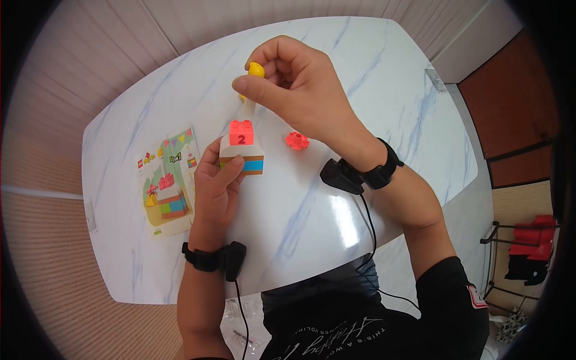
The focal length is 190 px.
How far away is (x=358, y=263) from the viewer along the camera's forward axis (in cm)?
39.6

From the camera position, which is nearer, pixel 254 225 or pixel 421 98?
pixel 254 225

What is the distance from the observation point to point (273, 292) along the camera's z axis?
39.5 cm

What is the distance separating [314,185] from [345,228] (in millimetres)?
99

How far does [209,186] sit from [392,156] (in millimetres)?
236

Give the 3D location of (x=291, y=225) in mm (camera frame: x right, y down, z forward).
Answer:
(14, 83, 311)

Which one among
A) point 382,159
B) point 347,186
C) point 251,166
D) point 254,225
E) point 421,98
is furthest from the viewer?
point 421,98

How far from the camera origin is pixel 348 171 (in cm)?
22.8

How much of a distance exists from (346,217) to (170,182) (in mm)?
344

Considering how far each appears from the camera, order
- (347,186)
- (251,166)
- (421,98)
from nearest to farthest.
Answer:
(347,186)
(251,166)
(421,98)

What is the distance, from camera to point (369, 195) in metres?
0.313

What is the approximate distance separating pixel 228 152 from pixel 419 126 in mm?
409

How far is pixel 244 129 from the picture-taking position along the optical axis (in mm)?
230

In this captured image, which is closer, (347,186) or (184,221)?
(347,186)

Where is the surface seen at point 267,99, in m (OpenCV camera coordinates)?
(-0.013, -0.068, 0.152)

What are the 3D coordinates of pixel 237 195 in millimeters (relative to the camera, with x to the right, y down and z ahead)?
(-78, 31, 310)

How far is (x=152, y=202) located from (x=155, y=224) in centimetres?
4.6

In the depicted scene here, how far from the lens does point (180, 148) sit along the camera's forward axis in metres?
0.328

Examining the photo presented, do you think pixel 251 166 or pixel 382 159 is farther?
pixel 251 166

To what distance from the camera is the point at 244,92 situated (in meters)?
0.154

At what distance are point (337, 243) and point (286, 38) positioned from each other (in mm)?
316

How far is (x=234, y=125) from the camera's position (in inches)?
9.12

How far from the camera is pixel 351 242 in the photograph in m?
0.306
